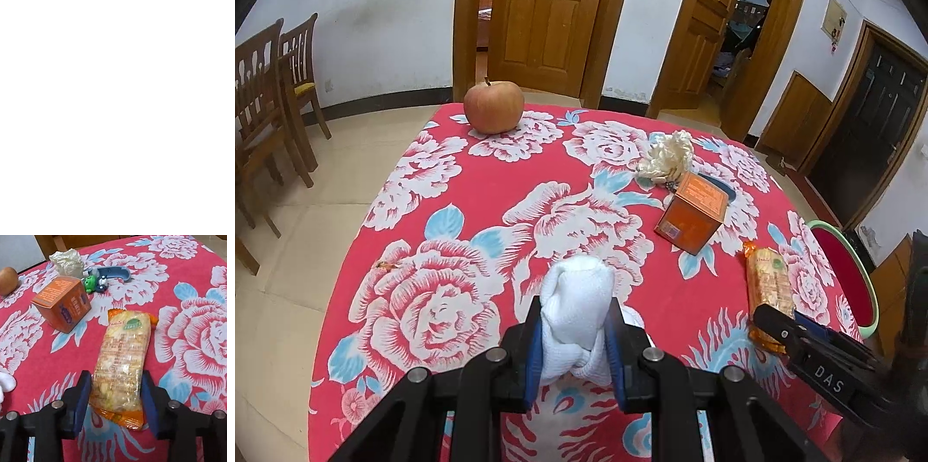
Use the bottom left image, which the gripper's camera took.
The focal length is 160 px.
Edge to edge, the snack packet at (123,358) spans 3.7 cm.
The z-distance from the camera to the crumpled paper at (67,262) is 19.5 cm.
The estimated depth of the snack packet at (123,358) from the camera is 12.0 cm.
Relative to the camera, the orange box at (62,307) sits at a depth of 15.8 cm.
